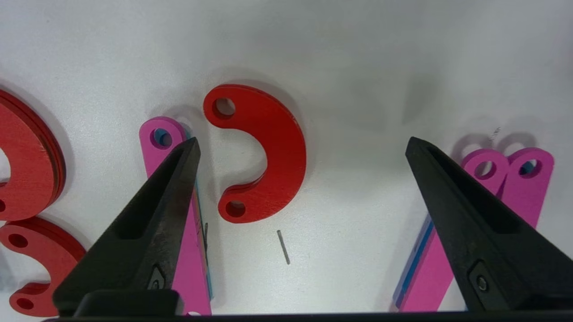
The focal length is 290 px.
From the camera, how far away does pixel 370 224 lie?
0.155 metres

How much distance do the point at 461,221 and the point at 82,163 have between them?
0.165 m

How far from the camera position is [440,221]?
10.1cm

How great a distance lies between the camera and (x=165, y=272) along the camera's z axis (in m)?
0.084

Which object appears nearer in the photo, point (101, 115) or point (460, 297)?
point (101, 115)

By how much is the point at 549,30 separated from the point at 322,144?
10.2 cm

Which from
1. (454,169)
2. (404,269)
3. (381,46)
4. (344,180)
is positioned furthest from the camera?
(404,269)

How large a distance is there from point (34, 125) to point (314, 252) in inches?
5.96

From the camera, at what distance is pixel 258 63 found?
123mm

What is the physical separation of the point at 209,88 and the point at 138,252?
3.08 inches

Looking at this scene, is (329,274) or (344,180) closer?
(344,180)

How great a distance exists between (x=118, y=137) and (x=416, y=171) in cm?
13.6

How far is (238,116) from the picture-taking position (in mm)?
127

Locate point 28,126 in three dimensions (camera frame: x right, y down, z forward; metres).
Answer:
(-0.114, -0.014, 0.127)

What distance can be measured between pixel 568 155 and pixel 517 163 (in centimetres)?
3.5

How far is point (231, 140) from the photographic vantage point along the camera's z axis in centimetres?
13.7

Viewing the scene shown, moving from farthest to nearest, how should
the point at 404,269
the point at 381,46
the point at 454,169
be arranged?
the point at 404,269 → the point at 381,46 → the point at 454,169

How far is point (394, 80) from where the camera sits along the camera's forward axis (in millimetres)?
125

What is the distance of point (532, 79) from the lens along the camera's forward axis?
123 millimetres

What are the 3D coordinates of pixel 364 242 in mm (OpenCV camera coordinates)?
(45, 47, 160)

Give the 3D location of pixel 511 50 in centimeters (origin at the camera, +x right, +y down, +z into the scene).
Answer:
(9.5, -4.5, 11.9)

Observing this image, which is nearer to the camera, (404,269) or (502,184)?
(502,184)

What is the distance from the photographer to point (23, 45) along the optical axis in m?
0.122
